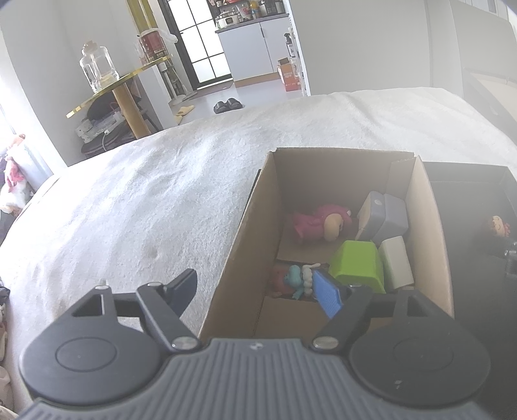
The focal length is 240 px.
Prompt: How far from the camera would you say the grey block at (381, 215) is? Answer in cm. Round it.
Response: 20 cm

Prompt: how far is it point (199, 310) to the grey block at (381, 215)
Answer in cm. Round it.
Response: 21 cm

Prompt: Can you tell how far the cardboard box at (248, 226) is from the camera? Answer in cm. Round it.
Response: 18 cm

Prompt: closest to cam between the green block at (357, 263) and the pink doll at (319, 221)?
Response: The green block

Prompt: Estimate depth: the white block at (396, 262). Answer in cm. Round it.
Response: 18 cm

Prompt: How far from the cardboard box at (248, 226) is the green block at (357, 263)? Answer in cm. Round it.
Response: 9 cm

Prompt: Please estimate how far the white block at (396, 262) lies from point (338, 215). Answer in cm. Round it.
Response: 8 cm

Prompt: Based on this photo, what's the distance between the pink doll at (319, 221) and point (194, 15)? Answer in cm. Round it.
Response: 329 cm

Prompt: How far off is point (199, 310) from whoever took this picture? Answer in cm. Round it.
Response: 24 cm

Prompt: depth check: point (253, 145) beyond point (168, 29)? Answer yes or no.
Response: No

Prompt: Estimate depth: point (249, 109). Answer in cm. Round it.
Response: 64 cm

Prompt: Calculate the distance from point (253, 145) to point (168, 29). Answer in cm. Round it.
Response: 311 cm

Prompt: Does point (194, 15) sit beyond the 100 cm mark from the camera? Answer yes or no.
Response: Yes

